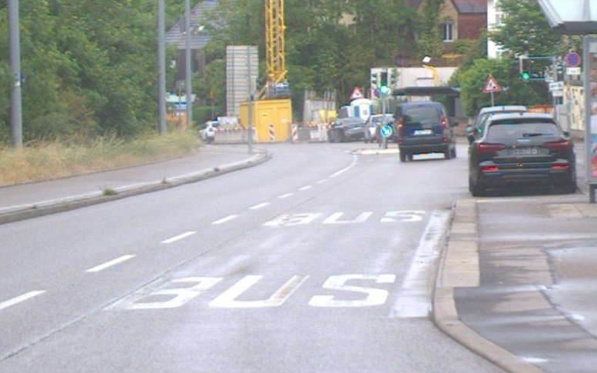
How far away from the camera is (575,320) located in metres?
17.6

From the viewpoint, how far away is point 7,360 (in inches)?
627

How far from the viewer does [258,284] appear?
22.4 m

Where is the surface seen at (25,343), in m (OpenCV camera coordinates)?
(-1.74, 0.99, 16.87)

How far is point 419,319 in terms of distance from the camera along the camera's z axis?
18.8 m

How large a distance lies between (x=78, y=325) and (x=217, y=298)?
2.57 m

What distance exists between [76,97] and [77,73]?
81 cm

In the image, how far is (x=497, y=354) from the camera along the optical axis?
1578 cm

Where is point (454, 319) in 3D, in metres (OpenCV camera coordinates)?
(1.10, 0.93, 18.55)

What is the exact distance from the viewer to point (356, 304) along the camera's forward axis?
19.9 m

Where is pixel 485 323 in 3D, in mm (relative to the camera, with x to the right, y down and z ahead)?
(1254, 911, 17672)

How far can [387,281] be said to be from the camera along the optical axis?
2245 cm

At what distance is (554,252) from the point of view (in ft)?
75.4

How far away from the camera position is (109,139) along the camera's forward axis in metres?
74.2
